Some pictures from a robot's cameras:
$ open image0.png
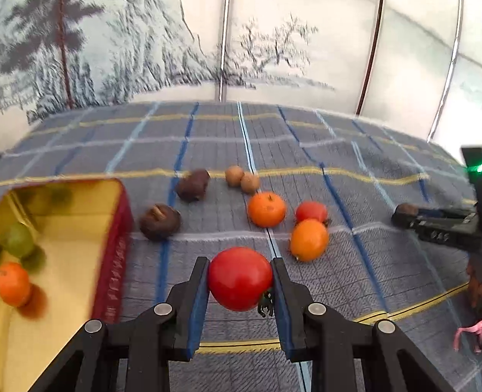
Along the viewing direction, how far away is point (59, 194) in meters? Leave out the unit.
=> 0.207
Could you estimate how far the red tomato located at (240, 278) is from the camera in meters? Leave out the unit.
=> 0.097
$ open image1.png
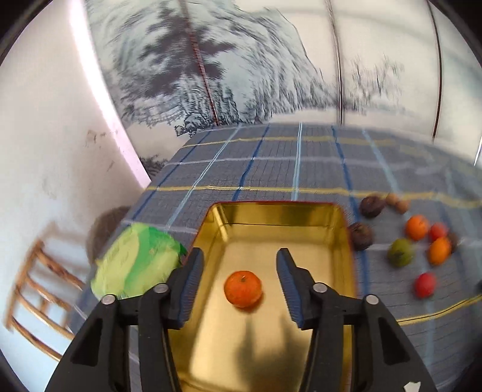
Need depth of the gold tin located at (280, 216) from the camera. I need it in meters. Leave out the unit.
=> 0.251
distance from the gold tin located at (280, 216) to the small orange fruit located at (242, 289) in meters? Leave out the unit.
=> 0.116
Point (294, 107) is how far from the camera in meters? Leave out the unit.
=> 0.606
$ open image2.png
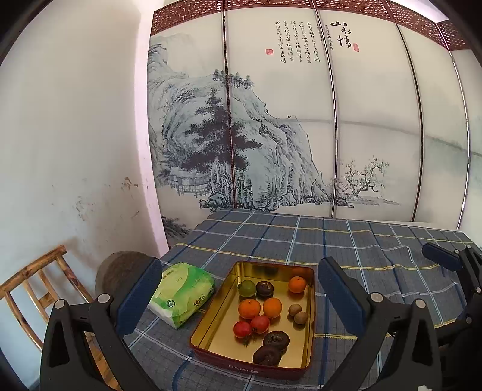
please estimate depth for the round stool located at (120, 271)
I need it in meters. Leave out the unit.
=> 0.765
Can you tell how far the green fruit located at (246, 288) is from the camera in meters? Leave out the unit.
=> 0.349
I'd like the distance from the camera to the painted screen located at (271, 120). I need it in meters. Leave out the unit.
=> 0.772
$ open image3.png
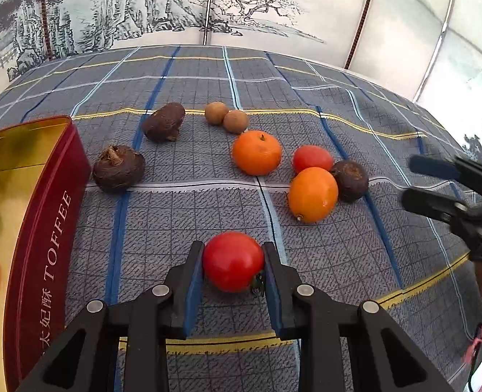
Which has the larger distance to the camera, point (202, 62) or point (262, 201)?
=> point (202, 62)
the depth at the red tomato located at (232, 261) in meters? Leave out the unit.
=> 0.099
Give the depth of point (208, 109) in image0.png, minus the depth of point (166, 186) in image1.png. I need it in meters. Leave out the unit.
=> 0.115
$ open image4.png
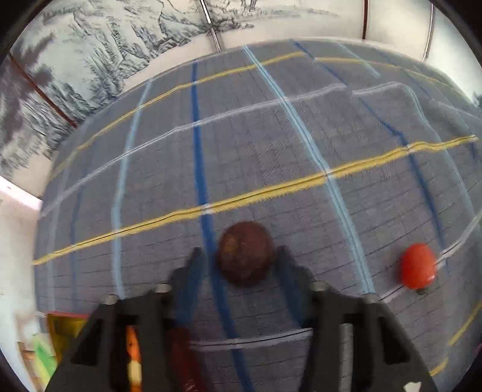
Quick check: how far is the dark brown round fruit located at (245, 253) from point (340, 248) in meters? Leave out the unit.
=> 0.072
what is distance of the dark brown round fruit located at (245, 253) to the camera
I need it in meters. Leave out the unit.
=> 0.104
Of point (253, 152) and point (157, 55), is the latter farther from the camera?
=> Yes.
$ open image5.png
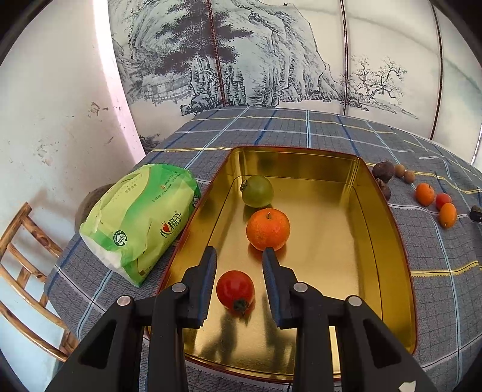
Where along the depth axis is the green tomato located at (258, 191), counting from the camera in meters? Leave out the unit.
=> 0.201
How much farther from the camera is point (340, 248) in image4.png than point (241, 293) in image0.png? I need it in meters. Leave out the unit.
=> 0.023
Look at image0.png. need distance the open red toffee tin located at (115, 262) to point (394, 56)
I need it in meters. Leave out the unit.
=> 0.972
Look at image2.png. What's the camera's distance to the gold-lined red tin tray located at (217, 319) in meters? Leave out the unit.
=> 0.302
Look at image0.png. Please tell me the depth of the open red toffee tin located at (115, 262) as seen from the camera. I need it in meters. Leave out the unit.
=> 0.162
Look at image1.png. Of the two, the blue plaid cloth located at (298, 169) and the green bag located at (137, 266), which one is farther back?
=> blue plaid cloth
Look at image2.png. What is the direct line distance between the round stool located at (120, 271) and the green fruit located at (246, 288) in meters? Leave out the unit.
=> 0.768
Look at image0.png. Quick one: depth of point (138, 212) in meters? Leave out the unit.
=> 0.247
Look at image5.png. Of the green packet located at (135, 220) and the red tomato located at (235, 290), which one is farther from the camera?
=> green packet
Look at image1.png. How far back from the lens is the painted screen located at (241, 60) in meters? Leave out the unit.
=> 0.506
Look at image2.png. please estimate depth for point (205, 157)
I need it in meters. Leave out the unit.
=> 0.899
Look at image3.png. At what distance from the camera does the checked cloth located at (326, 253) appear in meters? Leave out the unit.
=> 0.146
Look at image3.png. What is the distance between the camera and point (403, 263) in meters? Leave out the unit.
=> 0.145
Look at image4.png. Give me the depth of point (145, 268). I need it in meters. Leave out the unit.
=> 0.141
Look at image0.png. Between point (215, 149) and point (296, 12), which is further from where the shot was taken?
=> point (296, 12)
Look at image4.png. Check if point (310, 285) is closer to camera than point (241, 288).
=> Yes.
